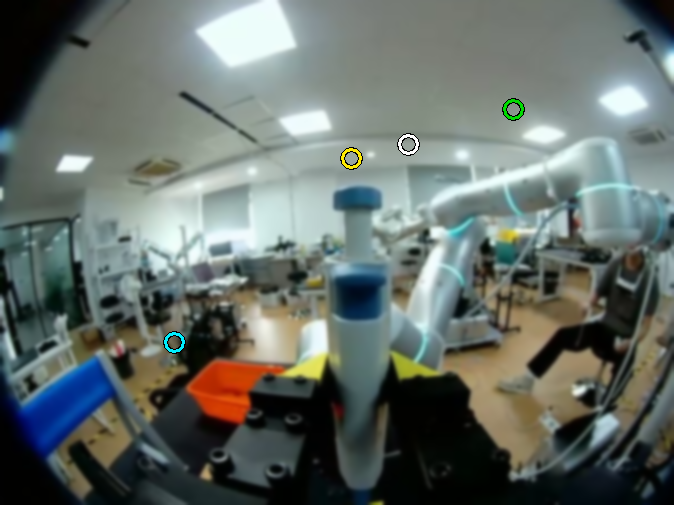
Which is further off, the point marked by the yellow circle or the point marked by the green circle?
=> the point marked by the yellow circle
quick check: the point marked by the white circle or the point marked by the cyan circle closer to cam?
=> the point marked by the cyan circle
